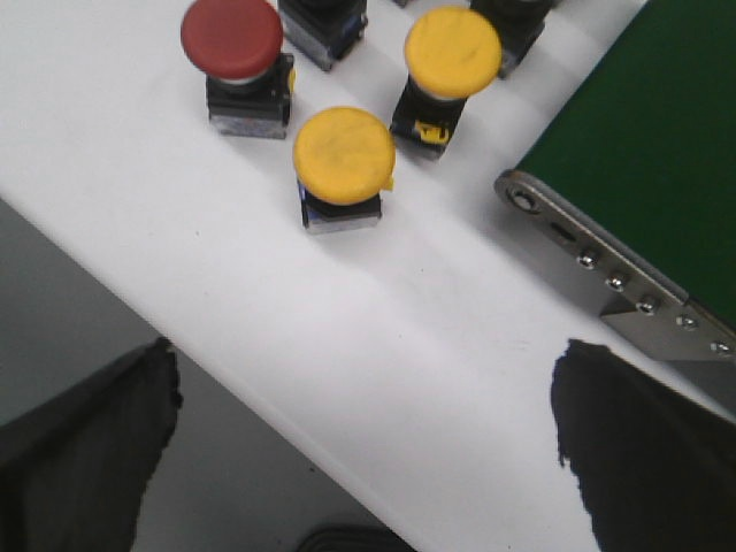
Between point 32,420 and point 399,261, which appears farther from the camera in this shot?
point 399,261

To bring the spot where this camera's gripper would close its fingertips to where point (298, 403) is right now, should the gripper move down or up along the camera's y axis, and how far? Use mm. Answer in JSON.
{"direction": "down", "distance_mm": 37}

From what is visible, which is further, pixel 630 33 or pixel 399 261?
pixel 399 261

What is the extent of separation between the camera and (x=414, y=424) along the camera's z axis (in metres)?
0.267

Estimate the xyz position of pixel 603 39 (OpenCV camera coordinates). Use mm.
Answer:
(127, -115, 309)

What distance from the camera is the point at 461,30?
22.3cm

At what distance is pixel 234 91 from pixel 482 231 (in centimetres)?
13.6

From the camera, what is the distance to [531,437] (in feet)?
0.885

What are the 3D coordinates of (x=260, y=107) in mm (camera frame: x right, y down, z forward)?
(-48, -65, 253)

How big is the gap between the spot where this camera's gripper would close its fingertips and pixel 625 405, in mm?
49

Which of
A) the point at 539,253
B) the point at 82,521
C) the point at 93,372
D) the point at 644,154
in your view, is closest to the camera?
the point at 82,521

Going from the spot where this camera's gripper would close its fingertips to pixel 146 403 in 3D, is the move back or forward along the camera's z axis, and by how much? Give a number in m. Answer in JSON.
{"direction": "back", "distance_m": 0.017}

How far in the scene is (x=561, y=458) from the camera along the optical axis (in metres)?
0.269

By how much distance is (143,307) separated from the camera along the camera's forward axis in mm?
266

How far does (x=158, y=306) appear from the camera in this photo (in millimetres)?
267

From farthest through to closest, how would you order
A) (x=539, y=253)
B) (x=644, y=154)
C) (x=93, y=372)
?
(x=539, y=253)
(x=93, y=372)
(x=644, y=154)

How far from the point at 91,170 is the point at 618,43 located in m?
0.246

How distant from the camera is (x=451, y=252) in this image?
283 millimetres

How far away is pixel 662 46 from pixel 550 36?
84 millimetres

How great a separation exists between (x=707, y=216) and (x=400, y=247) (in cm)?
13.0

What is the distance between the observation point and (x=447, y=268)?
0.923ft

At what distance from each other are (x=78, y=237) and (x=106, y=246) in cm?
1.4

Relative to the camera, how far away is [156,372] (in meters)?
0.103

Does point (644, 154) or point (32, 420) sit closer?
point (32, 420)

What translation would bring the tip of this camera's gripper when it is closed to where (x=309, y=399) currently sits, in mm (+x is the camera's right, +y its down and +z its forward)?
(-27, 36, 149)

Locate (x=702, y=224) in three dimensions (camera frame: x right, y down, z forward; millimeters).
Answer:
(127, -11, 218)

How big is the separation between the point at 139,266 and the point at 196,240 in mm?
28
